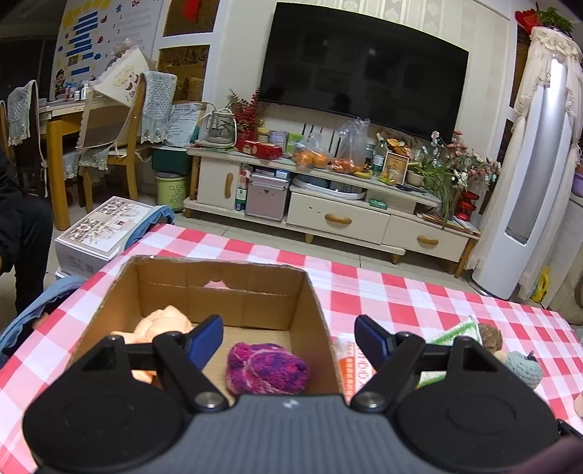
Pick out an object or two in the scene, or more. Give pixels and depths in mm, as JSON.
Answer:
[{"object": "red-and-white checked tablecloth", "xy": [401, 292], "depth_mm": 469}, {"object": "peach plush toy", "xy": [164, 321], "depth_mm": 236}, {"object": "magenta knitted ball", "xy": [266, 369], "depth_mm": 217}, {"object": "cardboard box", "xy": [314, 310], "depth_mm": 254}]

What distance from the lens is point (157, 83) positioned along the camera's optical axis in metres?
1.150

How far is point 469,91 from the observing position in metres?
1.210

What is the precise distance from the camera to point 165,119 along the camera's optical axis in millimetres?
1365

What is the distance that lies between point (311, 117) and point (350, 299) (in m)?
1.287

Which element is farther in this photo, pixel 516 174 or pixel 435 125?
pixel 435 125

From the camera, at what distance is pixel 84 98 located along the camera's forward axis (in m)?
0.953

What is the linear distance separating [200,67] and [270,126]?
63.4 cm

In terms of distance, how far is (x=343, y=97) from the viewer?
4.382ft

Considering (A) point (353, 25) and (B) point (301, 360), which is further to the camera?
(A) point (353, 25)

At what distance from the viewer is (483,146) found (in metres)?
1.333

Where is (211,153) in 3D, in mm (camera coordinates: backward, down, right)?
(-1325, -436, -409)

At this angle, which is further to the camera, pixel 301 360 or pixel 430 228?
pixel 430 228

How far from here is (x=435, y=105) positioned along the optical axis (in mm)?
1257

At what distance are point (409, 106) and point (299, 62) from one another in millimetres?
654

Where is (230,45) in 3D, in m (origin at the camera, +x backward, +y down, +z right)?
(-1.312, -1.157, -0.358)

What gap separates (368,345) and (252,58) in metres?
1.665

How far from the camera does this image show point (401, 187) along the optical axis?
1.322 meters
